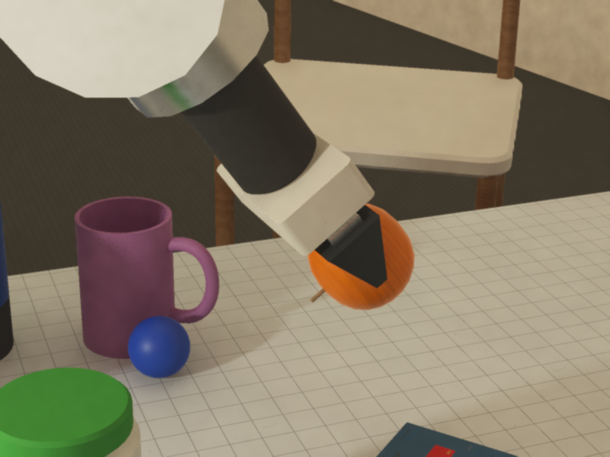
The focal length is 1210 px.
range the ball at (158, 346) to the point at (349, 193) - 23.1 cm
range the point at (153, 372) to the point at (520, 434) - 24.7 cm
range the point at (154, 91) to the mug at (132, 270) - 26.3 cm
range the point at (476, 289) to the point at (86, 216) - 31.7 cm
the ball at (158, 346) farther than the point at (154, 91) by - 22.0 cm
